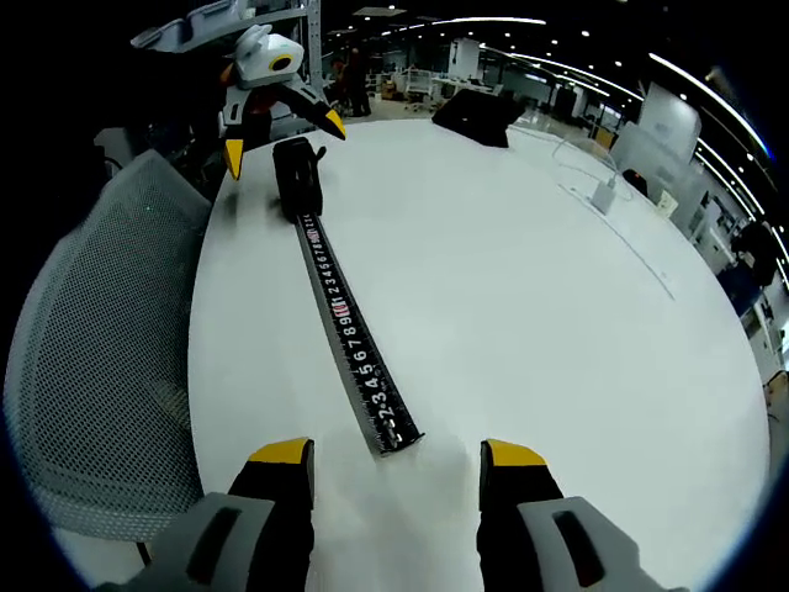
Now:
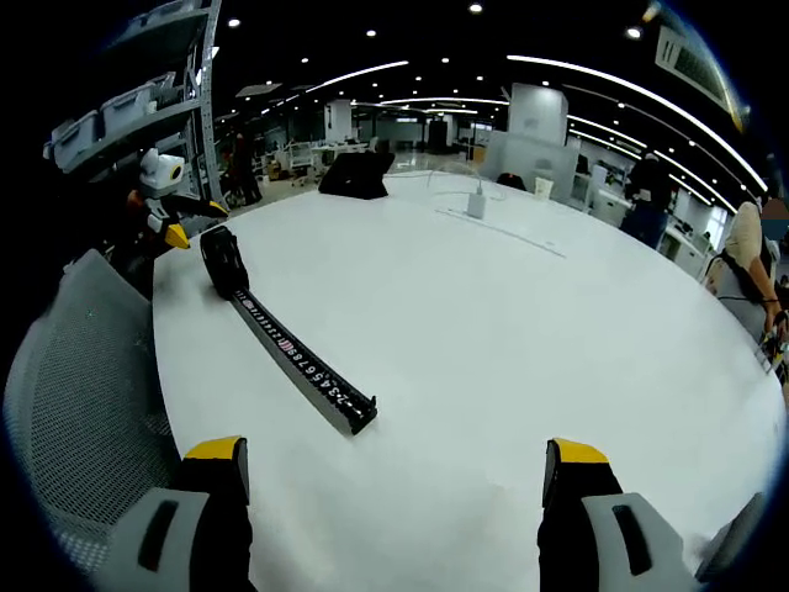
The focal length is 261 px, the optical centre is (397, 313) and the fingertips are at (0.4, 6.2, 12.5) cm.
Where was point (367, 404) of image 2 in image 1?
[412, 432]
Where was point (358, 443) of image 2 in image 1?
[385, 466]
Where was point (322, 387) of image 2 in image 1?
[366, 387]
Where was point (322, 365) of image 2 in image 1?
[375, 354]
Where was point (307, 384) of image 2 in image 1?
[349, 375]
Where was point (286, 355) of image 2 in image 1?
[336, 325]
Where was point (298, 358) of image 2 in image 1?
[351, 333]
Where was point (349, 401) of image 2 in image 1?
[393, 419]
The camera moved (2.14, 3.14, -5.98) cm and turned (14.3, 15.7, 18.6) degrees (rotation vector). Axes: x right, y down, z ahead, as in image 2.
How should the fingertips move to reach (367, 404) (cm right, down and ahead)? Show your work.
In image 1: (412, 432)
Lens distortion: small
Corrected for the turn = (412, 432) rotated by (-14.3, -15.7, -18.6) degrees = (393, 521)
Parallax in y = 521 - 404 = 117 px
Pixels from centre = 521 - 313 = 208 px
Depth = (focal length × move down - pixels from centre × move ahead) / parallax = (261 × 3.14 - 208 × (-5.98)) / 117 = (819.54 - (-1243.84)) / 117 = 2063.38 / 117 = 17.6 cm
Right of the camera ≈ -2.1 cm
Down from the camera ≈ 6.4 cm
From the fingertips = (right, down, depth) - fingertips = (-2.1, 6.4, 17.6) - (0.4, 6.2, 12.5) = (-2.5, 0.2, 5.1) cm
Is that point where the fingertips would close? no
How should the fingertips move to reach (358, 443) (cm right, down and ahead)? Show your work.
In image 1: (385, 466)
Lens distortion: significant, but it mostly cancels in the depth
Corrected for the turn = (385, 466) rotated by (-14.3, -15.7, -18.6) degrees = (377, 584)
Parallax in y = 584 - 443 = 141 px
Pixels from centre = 584 - 313 = 271 px
Depth = (focal length × move down - pixels from centre × move ahead) / parallax = (261 × 3.14 - 271 × (-5.98)) / 141 = (819.54 - (-1620.58)) / 141 = 2440.12 / 141 = 17.3 cm
Right of the camera ≈ -2.8 cm
Down from the camera ≈ 9.5 cm
From the fingertips = (right, down, depth) - fingertips = (-2.8, 9.5, 17.3) - (0.4, 6.2, 12.5) = (-3.2, 3.3, 4.8) cm
Is that point where the fingertips would close? no
